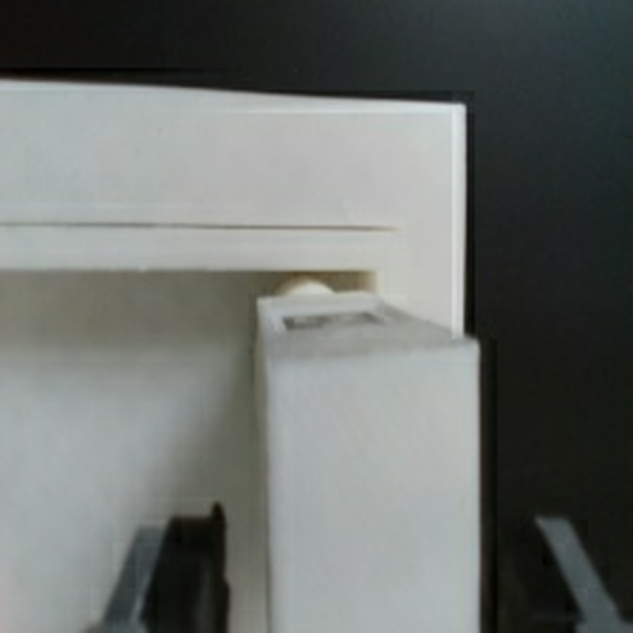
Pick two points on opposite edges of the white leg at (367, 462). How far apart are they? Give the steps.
Actual size ≈ 3.0 cm
Edge pixels: (266, 463), (478, 461)
Size in the image = √((478 − 266)² + (463 − 461)²) = 212 px
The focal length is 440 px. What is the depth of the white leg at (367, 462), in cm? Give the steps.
Distance = focal length × actual size / size in the image = 440 × 3.0 / 212 = 6.2 cm
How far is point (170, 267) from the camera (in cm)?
11.9
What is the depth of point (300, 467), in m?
0.060
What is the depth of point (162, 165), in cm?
11.7
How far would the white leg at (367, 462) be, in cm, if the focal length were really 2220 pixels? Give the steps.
Distance = focal length × actual size / size in the image = 2220 × 3.0 / 212 = 31.4 cm
